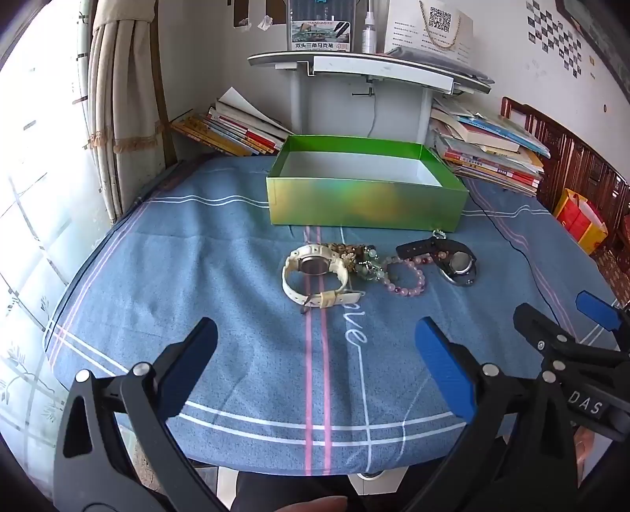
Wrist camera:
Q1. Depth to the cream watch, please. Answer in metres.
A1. 0.242

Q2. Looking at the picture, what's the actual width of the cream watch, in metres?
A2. 0.063

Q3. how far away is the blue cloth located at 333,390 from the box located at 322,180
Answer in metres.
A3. 0.225

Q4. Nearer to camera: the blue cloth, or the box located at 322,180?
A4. blue cloth

